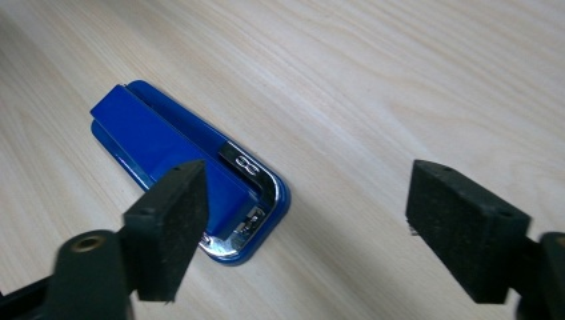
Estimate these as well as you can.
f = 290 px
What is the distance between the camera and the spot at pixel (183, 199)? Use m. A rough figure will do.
0.08 m
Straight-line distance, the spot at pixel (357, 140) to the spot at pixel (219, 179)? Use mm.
87 mm
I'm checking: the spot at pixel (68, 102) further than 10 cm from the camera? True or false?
true
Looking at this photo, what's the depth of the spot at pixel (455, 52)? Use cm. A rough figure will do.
19 cm
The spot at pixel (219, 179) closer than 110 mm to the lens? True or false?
false
